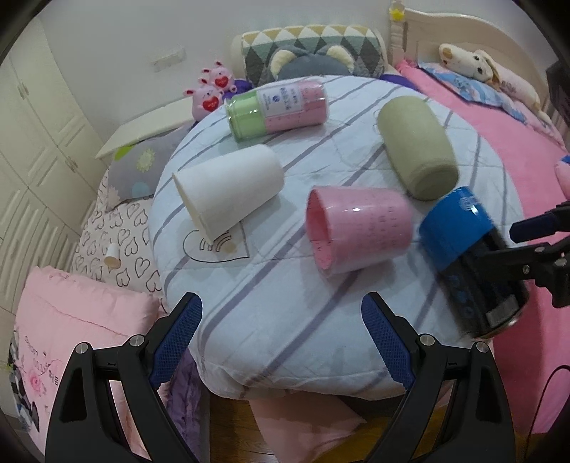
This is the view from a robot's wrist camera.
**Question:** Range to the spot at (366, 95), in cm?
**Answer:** 32.8cm.

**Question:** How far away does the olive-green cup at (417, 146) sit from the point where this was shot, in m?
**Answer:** It's 0.165m away.

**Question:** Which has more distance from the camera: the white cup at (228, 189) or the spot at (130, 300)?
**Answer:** the spot at (130, 300)

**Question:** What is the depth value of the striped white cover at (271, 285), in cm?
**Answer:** It's about 17.4cm away.

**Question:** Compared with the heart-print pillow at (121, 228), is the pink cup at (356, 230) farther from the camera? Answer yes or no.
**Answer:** No

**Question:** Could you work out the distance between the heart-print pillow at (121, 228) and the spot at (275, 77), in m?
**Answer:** approx 0.981m

